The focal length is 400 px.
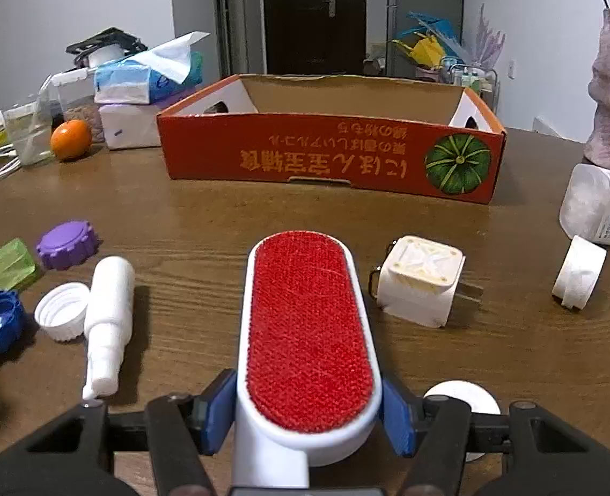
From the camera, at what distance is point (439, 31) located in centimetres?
195.6

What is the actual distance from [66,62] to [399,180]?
10.675ft

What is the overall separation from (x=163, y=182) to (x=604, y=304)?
1.386 feet

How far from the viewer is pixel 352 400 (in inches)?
4.59

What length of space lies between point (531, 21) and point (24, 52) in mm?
3546

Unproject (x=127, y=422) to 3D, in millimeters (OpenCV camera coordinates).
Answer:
(-44, 42, 85)

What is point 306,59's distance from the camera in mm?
4428

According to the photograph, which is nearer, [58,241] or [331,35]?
[58,241]

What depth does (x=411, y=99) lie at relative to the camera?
1.697 feet

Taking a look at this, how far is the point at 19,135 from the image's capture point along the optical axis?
481 millimetres

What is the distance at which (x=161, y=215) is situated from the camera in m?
0.344

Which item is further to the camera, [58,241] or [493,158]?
[493,158]

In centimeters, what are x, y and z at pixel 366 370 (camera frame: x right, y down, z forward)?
(2.1, 4.0, 12.8)

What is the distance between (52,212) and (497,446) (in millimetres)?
441

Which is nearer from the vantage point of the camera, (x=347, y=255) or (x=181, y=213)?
(x=347, y=255)

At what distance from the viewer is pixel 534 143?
1.734ft

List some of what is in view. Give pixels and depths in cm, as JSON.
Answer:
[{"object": "open orange cardboard box", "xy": [334, 154], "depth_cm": 35.3}, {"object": "white container", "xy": [608, 205], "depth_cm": 26.4}, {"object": "white plug adapter", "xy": [420, 281], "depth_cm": 20.8}, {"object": "white clip", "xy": [578, 281], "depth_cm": 21.1}]

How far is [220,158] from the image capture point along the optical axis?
0.379m
